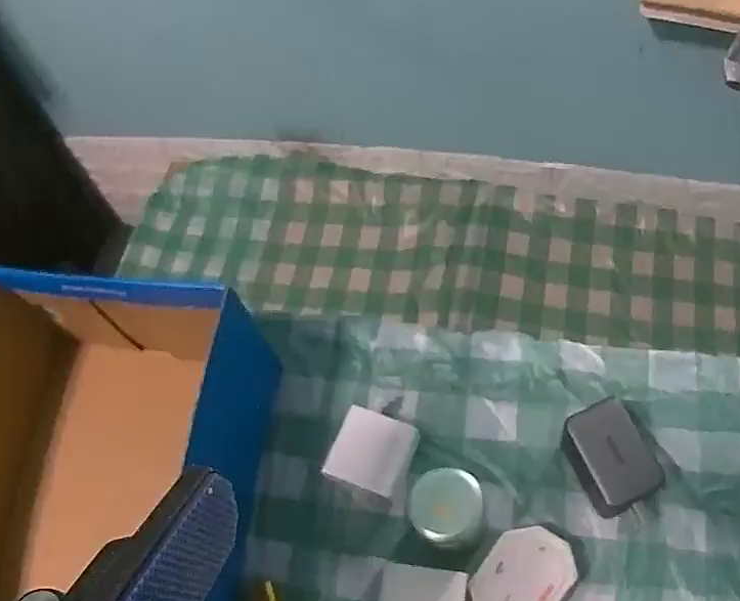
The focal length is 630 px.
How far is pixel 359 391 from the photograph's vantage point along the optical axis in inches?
17.62

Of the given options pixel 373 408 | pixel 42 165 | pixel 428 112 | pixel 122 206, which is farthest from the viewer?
pixel 122 206

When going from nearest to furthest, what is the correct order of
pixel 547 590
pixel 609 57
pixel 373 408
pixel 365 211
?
pixel 547 590 < pixel 373 408 < pixel 609 57 < pixel 365 211

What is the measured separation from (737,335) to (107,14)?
101.8 centimetres

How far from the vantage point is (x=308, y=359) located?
46.7cm

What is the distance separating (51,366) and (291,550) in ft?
0.907

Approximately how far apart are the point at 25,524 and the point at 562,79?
754mm

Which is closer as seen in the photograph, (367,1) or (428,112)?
(367,1)

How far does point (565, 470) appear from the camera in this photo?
39.0cm

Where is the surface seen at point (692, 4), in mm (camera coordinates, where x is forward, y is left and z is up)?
(546, -324, 315)

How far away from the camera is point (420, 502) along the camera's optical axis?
0.339 m

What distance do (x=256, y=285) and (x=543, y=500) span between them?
65.0 cm

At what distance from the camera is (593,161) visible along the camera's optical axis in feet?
2.758

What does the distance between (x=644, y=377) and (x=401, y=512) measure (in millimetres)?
191

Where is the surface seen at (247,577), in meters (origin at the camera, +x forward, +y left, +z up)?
(0.395, 0.089, -0.185)

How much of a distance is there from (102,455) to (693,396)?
44.5 centimetres

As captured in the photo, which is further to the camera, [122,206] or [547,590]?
[122,206]

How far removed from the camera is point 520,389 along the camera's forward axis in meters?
0.424

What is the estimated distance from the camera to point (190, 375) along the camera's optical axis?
1.569ft

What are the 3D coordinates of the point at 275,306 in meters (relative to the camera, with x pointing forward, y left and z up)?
(0.926, 0.139, -0.009)

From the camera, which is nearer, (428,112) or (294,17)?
(294,17)

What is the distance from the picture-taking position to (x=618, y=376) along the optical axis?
1.353ft

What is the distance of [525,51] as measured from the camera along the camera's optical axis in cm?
71.1
